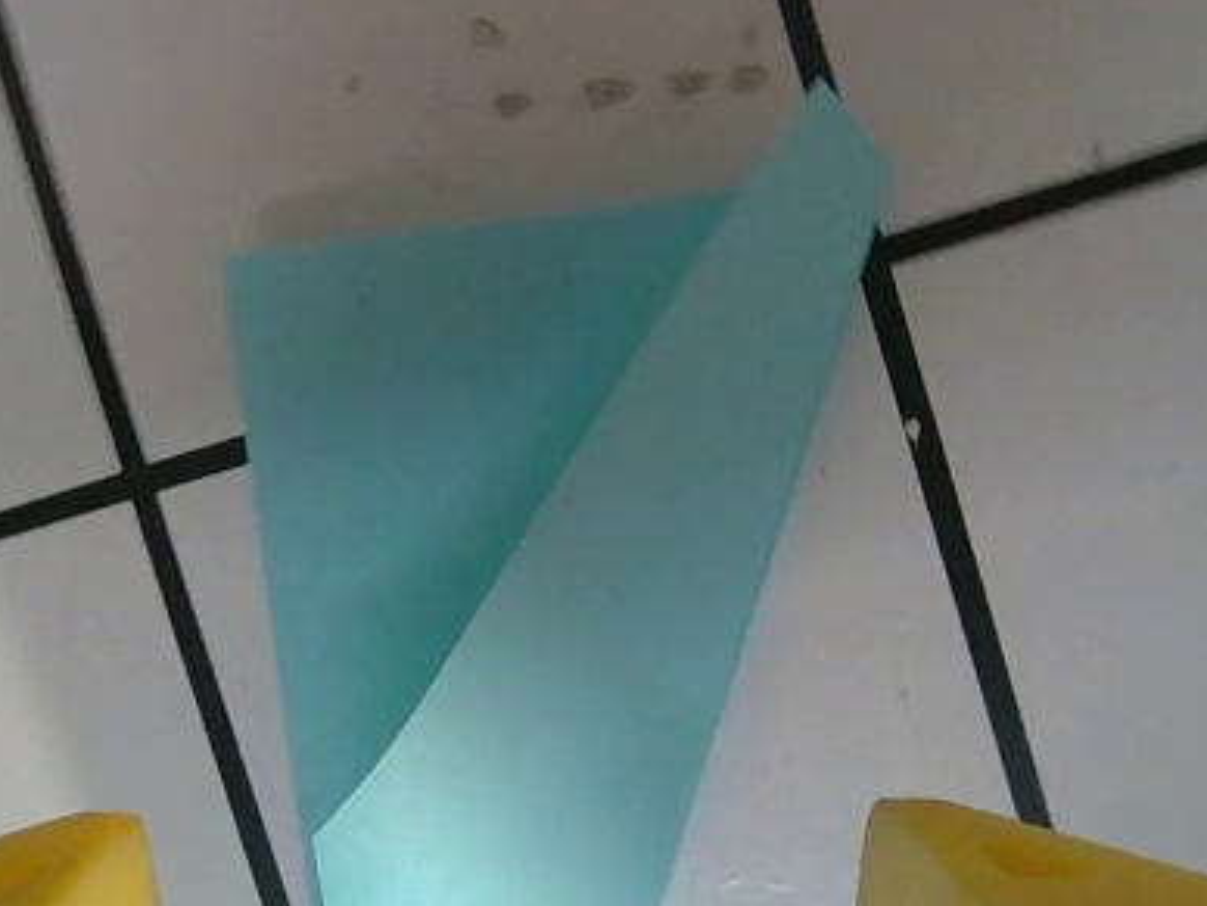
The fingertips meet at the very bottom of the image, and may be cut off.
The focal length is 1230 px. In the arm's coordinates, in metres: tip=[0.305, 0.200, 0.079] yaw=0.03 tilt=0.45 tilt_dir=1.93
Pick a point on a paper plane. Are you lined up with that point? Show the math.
Paper plane: at (539, 661)
Where the gripper would land: (576, 673)
Error right in the picture ≈ -0.005 m
Error up in the picture ≈ 0.002 m
Picture right, in the arm's axes = (cos(yaw), sin(yaw)) = (cos(0.03), sin(0.03)) = (1.000, 0.030)
Picture up, in the arm's axes = (-sin(yaw), cos(yaw)) = (-0.030, 1.000)
Move = error right · picture right + error up · picture up = -0.005 · (1.000, 0.030) + 0.002 · (-0.030, 1.000) = (-0.005, 0.002) m
Target = tip + move = (0.305, 0.200) + (-0.005, 0.002) = (0.300, 0.202) m
Length of the move = √((-0.005)² + 0.002²) = 0.005 m
Lined up (within 0.02 m)? 0.005 < 0.02, so yes
